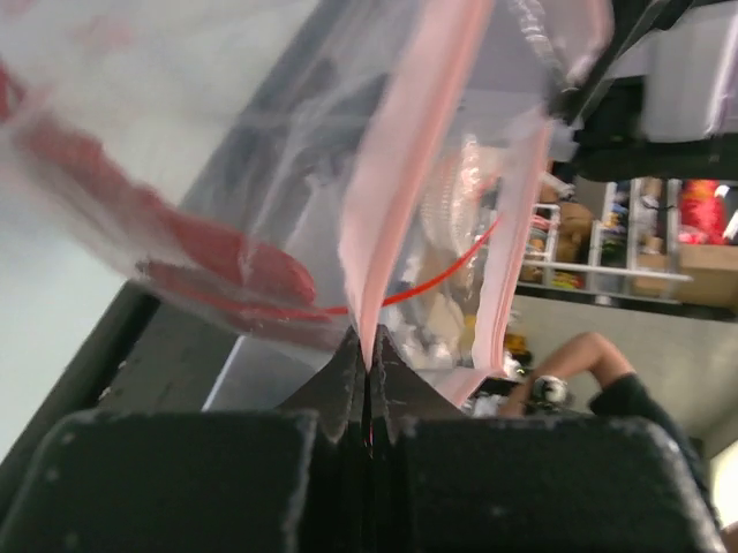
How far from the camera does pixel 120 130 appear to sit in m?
0.37

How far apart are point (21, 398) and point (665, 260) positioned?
349.5 centimetres

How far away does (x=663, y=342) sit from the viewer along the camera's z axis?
3060mm

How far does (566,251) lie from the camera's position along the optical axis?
332.2cm

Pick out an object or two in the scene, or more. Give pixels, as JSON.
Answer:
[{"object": "zipper", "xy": [398, 196]}]

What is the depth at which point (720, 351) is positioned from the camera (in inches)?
114.58

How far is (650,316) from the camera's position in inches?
121.48

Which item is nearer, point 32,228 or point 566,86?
point 566,86

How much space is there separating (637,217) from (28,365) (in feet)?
11.65

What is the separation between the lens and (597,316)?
10.643 feet

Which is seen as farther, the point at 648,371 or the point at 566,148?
the point at 648,371

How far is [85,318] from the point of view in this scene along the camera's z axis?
0.37 m

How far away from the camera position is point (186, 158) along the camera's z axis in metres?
0.41

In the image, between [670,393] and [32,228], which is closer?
[32,228]

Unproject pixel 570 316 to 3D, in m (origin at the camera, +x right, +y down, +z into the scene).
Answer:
(1.485, 0.329, 3.335)

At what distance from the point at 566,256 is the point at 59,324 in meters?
3.42

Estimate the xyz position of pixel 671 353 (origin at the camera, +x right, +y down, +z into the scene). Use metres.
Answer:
(2.059, 0.559, 3.043)

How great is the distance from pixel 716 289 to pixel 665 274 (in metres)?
0.30
